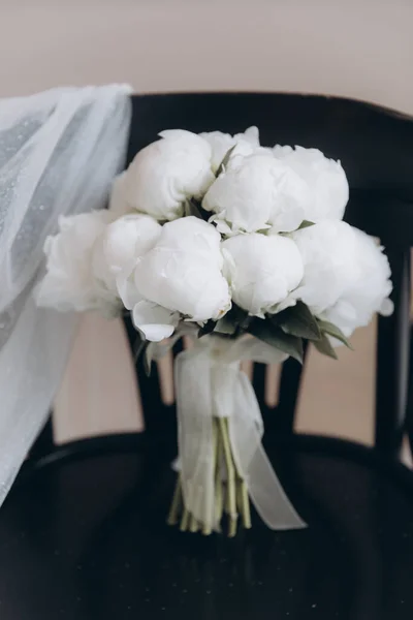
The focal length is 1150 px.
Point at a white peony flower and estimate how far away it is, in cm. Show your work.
Pixel: (184, 273)
Opposite edges: (169, 334), (190, 217)
Span in the image = √((190 − 169)² + (334 − 217)²) = 119 px
Real span ≈ 9.0 cm
Depth = focal length × real span / span in the image = 1150 × 9.0 / 119 = 87.0 cm
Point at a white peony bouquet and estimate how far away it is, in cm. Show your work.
Pixel: (222, 291)
Opposite edges: (213, 133), (234, 530)
Span in the image = √((234 − 213)² + (530 − 133)²) = 398 px
Real span ≈ 31.9 cm
Depth = focal length × real span / span in the image = 1150 × 31.9 / 398 = 92.2 cm
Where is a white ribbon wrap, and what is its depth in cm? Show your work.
Pixel: (245, 421)
Opposite edges: (205, 336), (272, 528)
Span in the image = √((272 − 205)² + (528 − 336)²) = 203 px
Real span ≈ 18.1 cm
Depth = focal length × real span / span in the image = 1150 × 18.1 / 203 = 102.5 cm
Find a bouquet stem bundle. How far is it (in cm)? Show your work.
Pixel: (223, 490)
Opposite edges: (204, 534), (227, 419)
Span in the image = √((227 − 204)² + (534 − 419)²) = 117 px
Real span ≈ 10.7 cm
Depth = focal length × real span / span in the image = 1150 × 10.7 / 117 = 105.2 cm
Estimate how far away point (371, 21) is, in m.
1.186
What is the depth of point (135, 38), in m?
1.236
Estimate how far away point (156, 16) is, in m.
1.226
